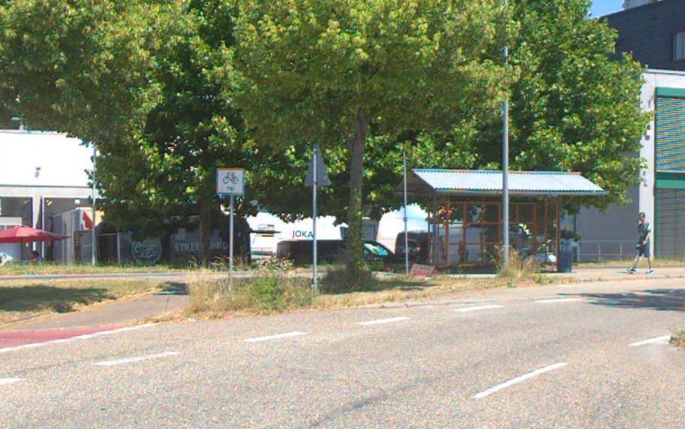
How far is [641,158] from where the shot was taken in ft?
152

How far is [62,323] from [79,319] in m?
0.63

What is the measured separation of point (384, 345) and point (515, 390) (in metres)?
4.11

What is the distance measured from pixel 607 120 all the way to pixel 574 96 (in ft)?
4.61

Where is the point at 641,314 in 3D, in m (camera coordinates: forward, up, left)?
(21.80, -1.72, -5.38)

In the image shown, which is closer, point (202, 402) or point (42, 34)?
point (202, 402)

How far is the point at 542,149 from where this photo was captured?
3651 centimetres

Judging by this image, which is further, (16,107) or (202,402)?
(16,107)

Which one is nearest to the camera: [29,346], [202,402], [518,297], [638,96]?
[202,402]

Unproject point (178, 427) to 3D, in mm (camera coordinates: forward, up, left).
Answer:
(9479, -1596, 1289)

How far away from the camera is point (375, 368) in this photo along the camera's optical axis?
1364 cm

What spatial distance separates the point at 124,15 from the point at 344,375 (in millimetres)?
13056

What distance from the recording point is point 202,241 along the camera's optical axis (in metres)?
36.5

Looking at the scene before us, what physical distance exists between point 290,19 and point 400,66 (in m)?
2.29

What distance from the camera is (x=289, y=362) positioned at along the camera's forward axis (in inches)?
558

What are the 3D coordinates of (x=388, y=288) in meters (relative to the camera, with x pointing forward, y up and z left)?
(26.55, -1.54, -1.00)

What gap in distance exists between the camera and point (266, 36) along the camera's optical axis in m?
23.9

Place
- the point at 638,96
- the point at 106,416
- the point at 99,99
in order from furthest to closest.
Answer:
the point at 638,96, the point at 99,99, the point at 106,416

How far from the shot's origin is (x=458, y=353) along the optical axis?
1527cm

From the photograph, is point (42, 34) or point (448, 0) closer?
point (42, 34)

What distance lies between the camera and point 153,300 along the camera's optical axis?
24757 mm

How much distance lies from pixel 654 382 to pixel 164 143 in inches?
902

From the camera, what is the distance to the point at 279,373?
13.2m
